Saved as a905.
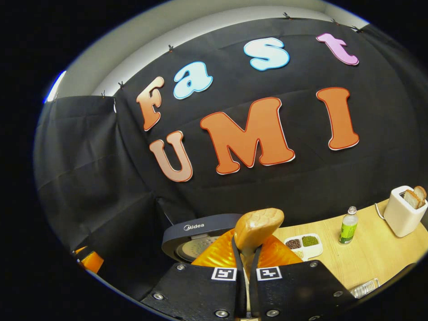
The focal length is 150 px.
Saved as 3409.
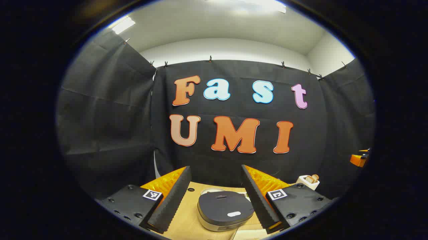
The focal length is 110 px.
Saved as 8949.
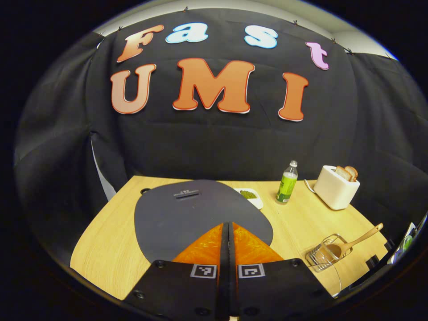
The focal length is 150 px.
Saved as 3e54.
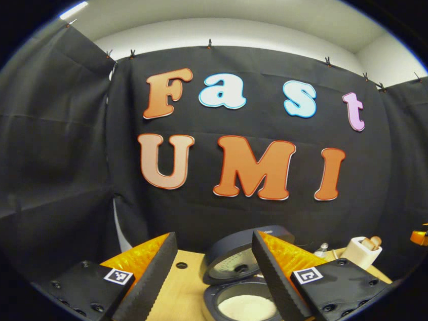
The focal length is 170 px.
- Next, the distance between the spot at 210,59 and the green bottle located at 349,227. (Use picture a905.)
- Approximately 103.4 cm
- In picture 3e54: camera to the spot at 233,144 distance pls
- Approximately 75.3 cm
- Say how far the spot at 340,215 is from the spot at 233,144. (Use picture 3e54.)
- Approximately 79.2 cm
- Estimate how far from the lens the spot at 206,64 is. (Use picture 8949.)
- Approximately 53.9 cm
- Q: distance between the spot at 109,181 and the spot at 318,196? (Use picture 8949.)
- Approximately 141.0 cm
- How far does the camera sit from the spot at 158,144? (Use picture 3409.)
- Approximately 103.3 cm
